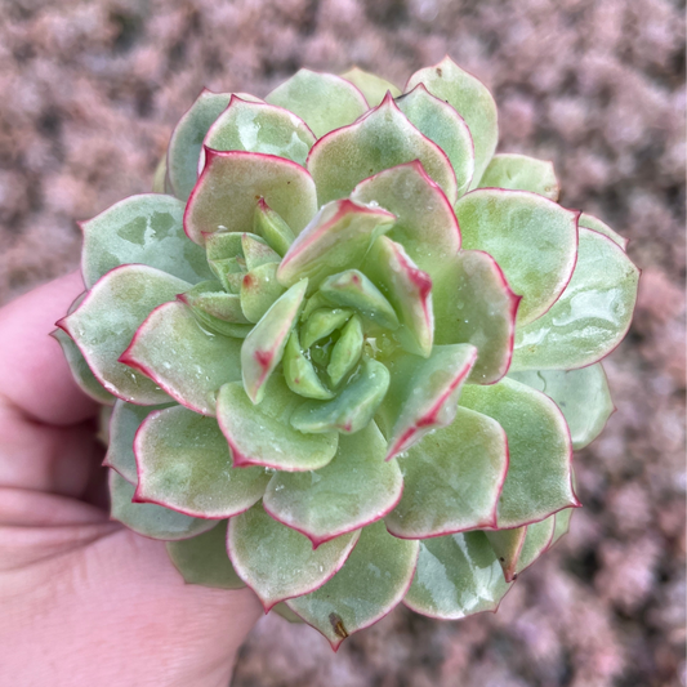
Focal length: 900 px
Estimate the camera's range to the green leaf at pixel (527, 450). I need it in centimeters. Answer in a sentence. The distance between the lens and the green leaf at pixel (527, 450) is 15.5 cm.
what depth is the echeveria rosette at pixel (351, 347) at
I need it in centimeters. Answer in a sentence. The depth of the echeveria rosette at pixel (351, 347) is 14.6 cm.
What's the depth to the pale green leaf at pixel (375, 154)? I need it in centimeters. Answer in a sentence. The estimated depth of the pale green leaf at pixel (375, 154) from the camera is 15.0 cm.
